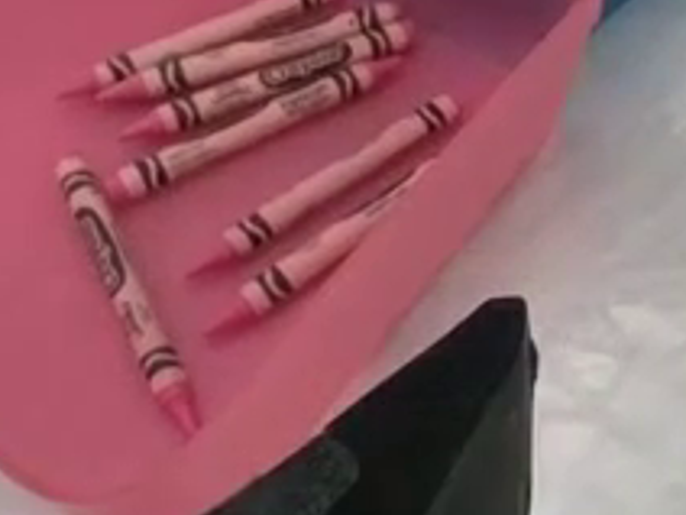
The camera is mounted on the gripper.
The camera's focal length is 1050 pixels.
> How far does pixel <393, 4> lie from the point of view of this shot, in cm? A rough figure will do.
34
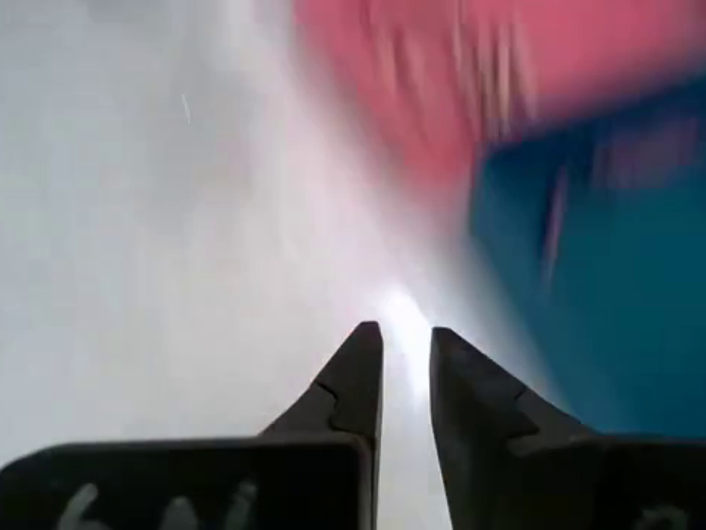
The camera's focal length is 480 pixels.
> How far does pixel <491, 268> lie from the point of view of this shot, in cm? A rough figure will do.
27
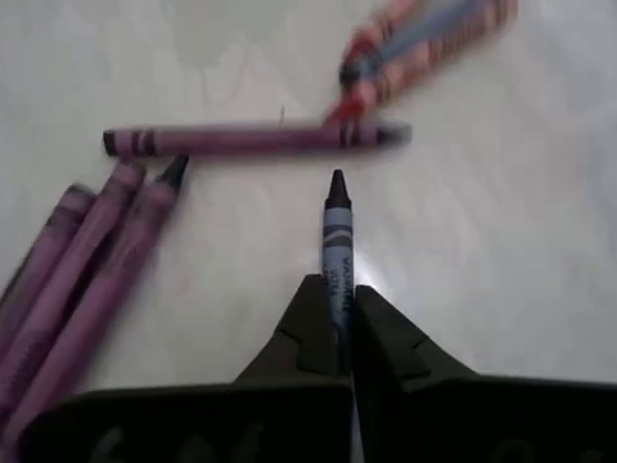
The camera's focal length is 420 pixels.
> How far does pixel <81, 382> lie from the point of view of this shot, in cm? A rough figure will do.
10
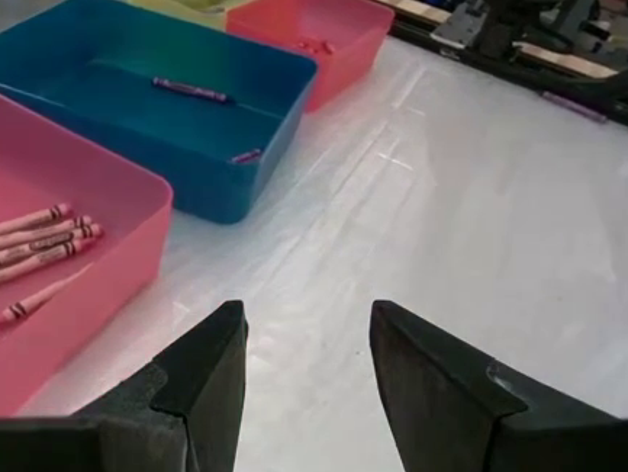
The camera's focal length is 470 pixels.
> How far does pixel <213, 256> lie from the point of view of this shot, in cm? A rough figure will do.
34
